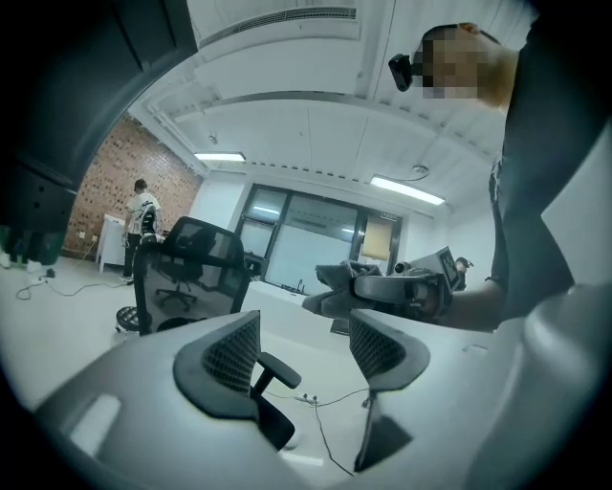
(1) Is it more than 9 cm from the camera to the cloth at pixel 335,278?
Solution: yes
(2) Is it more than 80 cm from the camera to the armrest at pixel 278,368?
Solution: no
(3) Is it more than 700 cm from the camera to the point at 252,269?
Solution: no
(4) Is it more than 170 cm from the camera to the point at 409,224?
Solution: yes
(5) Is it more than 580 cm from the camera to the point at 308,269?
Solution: no
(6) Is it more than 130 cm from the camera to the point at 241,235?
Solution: yes
